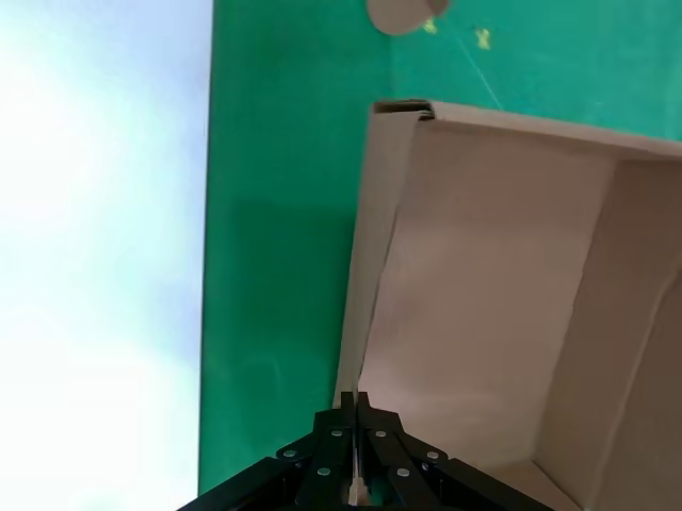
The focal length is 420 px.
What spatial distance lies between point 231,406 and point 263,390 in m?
0.020

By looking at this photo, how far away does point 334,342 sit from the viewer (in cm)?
26.6

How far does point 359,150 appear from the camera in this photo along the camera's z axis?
0.280 meters

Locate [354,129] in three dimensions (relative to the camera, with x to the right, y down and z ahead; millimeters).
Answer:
(7, -86, 279)

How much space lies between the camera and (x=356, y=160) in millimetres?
279

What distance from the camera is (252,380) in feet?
0.808

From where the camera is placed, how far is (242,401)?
0.799 feet

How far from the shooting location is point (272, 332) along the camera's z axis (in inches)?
9.92

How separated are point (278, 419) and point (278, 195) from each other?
0.136 meters

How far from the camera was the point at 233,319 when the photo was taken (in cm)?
24.4

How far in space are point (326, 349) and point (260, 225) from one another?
0.289ft

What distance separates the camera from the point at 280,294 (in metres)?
0.255

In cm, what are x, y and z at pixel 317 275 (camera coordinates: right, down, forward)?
(-1.7, 1.1, 26.5)

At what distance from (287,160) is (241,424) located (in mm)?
161

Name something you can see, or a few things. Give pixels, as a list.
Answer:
- plain brown cardboard mailer box (500, 309)
